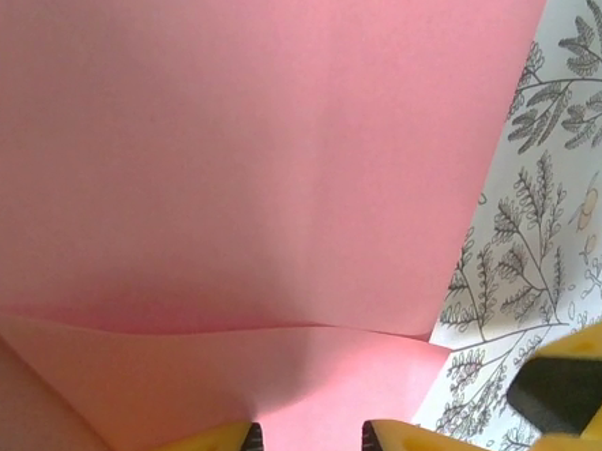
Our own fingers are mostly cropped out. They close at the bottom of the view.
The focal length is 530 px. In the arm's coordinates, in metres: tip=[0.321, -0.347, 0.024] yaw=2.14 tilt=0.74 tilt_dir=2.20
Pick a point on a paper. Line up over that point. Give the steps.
Paper: at (255, 126)
Where the gripper would land: (286, 424)
Offset right in the picture ≈ -0.004 m
Offset up in the picture ≈ 0.055 m
Picture right, in the arm's axes = (cos(yaw), sin(yaw)) = (cos(2.14), sin(2.14)) = (-0.539, 0.842)
Picture up, in the arm's axes = (-sin(yaw), cos(yaw)) = (-0.842, -0.539)
Move = offset right · picture right + offset up · picture up = -0.004 · (-0.539, 0.842) + 0.055 · (-0.842, -0.539) = (-0.044, -0.033) m
Goal = tip + move = (0.321, -0.347) + (-0.044, -0.033) = (0.277, -0.380) m
Distance to move = √((-0.044)² + (-0.033)²) = 0.055 m
Already lined up (within 0.02 m)? 0.055 ≥ 0.02, so no
